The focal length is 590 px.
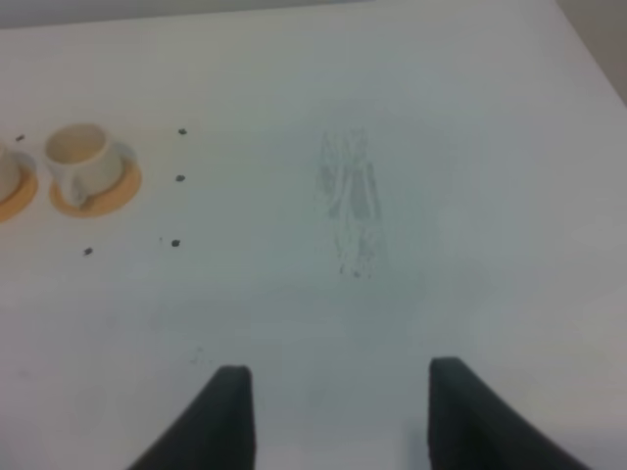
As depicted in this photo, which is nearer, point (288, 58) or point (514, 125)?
point (514, 125)

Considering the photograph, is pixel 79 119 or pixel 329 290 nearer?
pixel 329 290

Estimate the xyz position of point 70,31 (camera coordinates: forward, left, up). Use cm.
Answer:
(66.6, 27.0, 23.2)

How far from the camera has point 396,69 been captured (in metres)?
0.594

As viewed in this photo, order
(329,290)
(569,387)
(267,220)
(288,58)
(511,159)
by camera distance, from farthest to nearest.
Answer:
(288,58) → (511,159) → (267,220) → (329,290) → (569,387)

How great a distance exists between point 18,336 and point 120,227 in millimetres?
110

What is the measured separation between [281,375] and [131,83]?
363 mm

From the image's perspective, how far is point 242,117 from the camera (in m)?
0.555

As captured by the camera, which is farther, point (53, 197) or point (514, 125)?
point (514, 125)

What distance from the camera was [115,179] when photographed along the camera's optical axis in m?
0.486

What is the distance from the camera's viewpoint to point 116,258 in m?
0.452

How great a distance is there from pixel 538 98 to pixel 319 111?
20.2 cm

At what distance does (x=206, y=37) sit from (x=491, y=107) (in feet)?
1.025

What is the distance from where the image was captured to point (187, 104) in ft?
1.874

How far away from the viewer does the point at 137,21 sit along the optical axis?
2.211 ft

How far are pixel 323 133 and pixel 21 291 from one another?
0.278m

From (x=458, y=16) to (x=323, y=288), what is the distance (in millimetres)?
389

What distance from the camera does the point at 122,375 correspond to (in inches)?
15.26

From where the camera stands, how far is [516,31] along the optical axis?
0.624 meters

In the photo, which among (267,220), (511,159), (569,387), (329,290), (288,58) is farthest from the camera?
(288,58)

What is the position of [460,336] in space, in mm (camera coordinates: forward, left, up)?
(394, -99, -65)

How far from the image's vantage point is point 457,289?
418 mm

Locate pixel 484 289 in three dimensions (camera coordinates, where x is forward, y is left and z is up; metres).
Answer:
(0.418, -0.122, -0.035)
